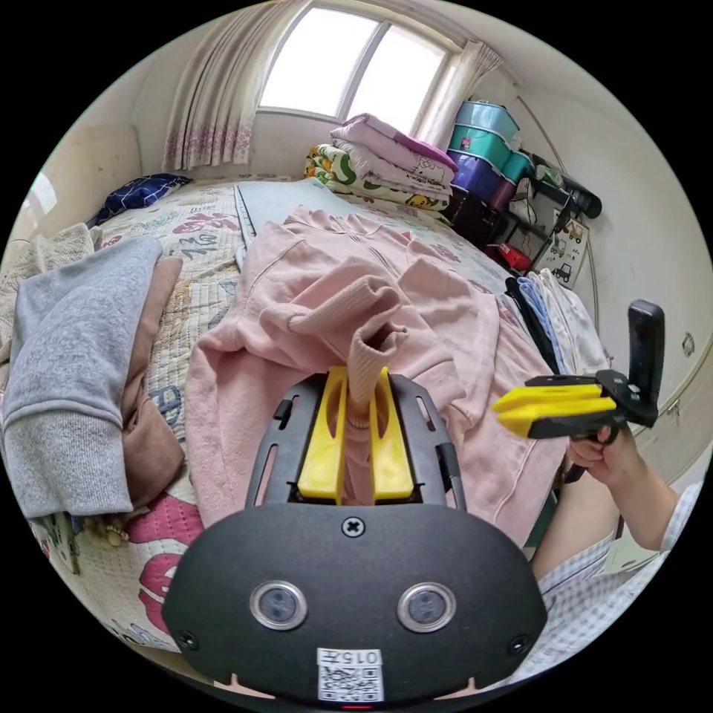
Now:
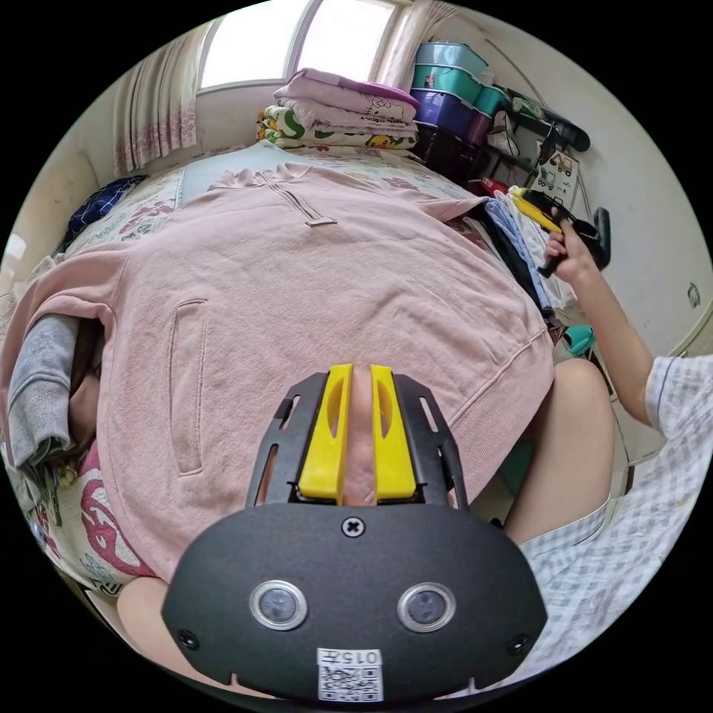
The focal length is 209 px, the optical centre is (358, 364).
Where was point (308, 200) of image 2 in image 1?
[394, 263]
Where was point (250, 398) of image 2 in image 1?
hidden
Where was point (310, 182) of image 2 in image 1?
[383, 241]
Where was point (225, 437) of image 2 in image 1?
hidden
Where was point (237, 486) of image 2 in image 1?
hidden
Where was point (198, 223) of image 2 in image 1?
[294, 257]
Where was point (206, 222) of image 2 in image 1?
[302, 259]
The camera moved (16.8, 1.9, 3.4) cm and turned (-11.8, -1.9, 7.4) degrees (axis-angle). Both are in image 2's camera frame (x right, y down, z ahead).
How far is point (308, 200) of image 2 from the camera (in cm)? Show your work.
Match in image 1: (394, 263)
Lens distortion: too large to triangulate
Depth ≈ 36.2 cm
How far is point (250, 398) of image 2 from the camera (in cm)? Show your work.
Match in image 1: hidden, so can't triangulate
Depth ≈ 17.2 cm
